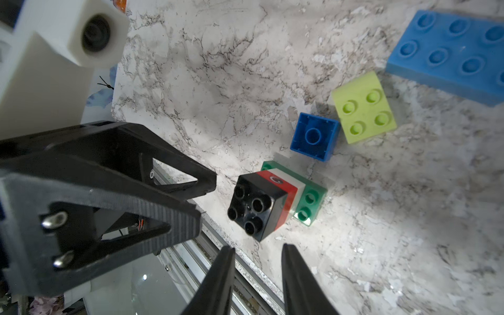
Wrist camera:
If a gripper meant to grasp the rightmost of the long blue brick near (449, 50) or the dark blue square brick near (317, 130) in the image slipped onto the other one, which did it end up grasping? the dark blue square brick
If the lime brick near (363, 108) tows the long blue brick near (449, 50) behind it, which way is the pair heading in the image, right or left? left
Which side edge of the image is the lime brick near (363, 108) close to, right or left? right
